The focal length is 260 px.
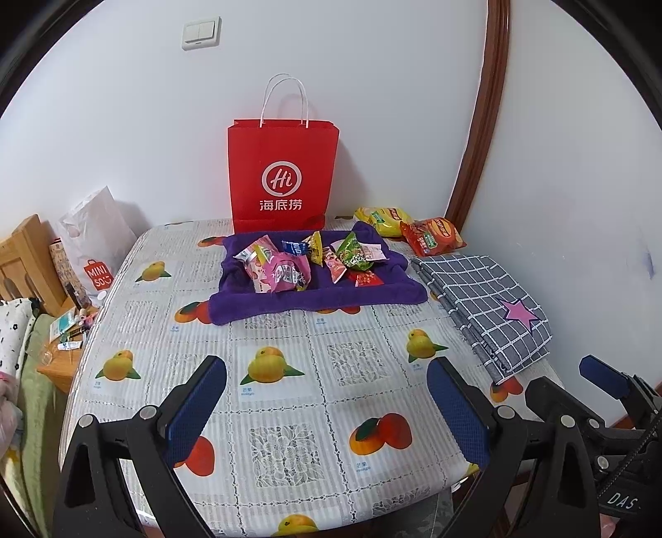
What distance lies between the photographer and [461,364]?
14.49 inches

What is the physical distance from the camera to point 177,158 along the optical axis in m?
0.503

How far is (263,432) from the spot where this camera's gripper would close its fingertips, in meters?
0.206

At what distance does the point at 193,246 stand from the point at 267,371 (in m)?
0.380

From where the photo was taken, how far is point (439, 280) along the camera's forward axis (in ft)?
1.593

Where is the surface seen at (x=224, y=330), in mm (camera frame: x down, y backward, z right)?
(67, -376, -162)

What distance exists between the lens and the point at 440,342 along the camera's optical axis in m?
0.404

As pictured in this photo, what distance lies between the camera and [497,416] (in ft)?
0.206

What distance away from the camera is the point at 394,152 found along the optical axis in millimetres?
629

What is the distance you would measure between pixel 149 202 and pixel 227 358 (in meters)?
0.533

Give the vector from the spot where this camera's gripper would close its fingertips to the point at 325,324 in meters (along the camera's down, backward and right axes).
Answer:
(0.025, -0.283, -0.003)

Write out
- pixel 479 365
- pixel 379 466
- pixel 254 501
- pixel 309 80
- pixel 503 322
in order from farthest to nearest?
1. pixel 309 80
2. pixel 503 322
3. pixel 479 365
4. pixel 379 466
5. pixel 254 501

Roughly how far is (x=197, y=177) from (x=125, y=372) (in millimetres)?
501

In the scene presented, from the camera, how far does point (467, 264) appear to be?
22.35 inches

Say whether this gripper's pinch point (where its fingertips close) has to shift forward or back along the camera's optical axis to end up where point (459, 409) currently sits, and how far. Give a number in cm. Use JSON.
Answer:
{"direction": "back", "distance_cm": 5.3}

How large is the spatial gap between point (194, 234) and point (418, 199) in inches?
26.82

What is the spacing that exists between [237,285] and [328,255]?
200 millimetres

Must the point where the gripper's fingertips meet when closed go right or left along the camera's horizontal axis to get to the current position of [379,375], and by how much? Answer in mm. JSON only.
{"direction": "right", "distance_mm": 74}

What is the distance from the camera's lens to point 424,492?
0.713 feet

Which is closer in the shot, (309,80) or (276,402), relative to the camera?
(276,402)

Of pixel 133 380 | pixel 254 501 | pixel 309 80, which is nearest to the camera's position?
pixel 254 501

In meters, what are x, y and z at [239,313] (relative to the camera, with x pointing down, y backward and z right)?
(0.040, -0.390, -0.141)

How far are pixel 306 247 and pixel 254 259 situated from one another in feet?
0.337

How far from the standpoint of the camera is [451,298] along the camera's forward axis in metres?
0.453

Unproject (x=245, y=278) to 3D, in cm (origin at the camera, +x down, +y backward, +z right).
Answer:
(-1.8, -45.1, -14.9)

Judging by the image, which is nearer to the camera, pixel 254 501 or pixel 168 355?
pixel 254 501

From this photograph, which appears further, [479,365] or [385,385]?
[479,365]
